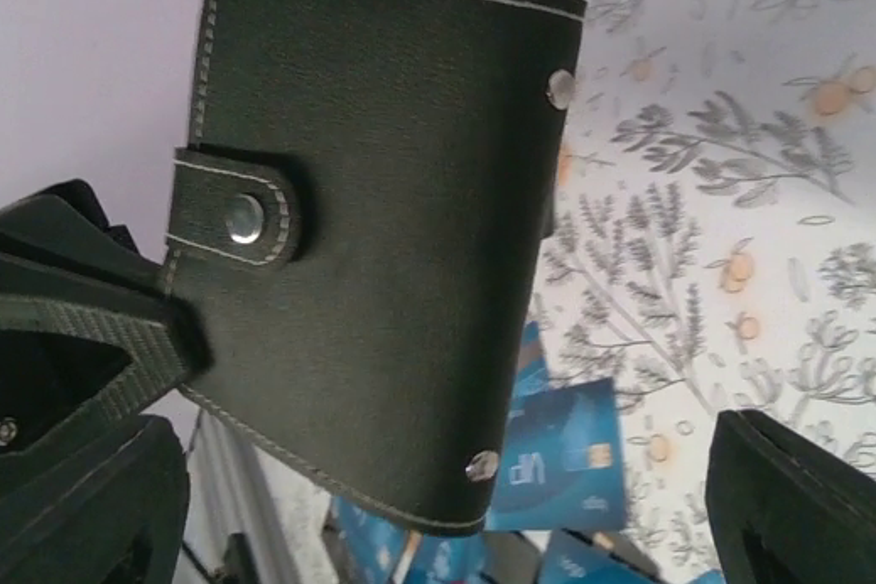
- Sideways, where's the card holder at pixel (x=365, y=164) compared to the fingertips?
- 1.8cm to the left.
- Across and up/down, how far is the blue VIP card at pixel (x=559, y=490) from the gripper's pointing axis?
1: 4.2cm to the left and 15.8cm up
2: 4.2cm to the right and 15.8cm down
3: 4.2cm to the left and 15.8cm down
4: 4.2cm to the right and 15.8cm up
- 2
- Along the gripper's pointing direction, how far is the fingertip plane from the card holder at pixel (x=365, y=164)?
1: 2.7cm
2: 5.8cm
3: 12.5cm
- 2
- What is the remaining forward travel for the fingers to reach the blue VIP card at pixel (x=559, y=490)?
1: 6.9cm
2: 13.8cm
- 2
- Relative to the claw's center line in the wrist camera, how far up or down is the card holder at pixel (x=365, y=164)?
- 1.6cm up.
